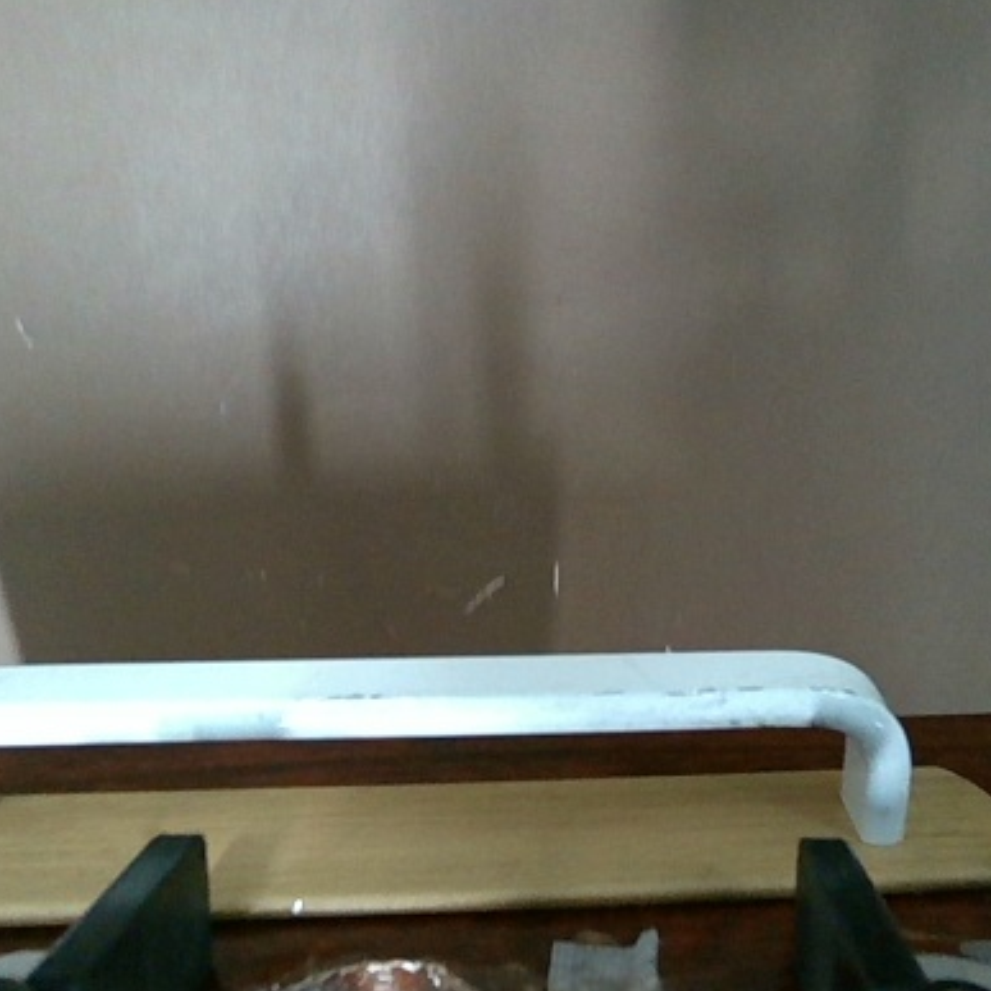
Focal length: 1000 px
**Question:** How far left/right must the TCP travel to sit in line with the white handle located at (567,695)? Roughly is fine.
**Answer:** right 1cm

